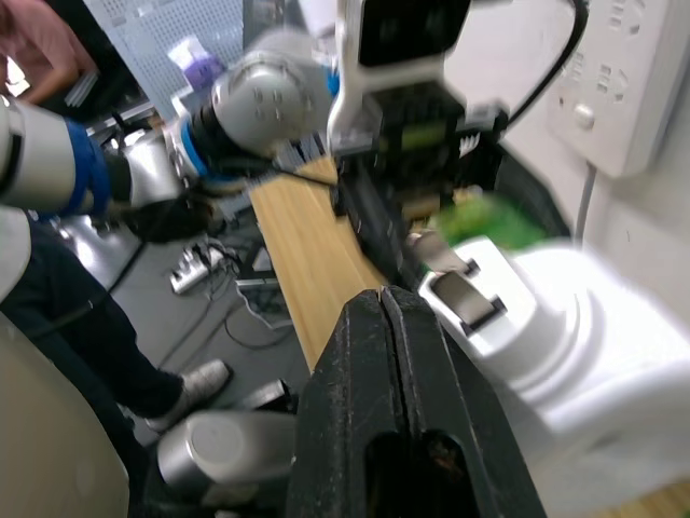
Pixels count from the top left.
1. What depth does the camera see pixel (308, 282) at? (in centimeters)
Approximately 54.8 cm
2. What depth does the camera see pixel (404, 172) at? (in centimeters)
Approximately 18.4 cm
3. What depth does the camera see pixel (239, 116) at? (in centimeters)
Approximately 26.3 cm
4. What depth does the camera see pixel (620, 90) at? (in centimeters)
Approximately 25.7 cm
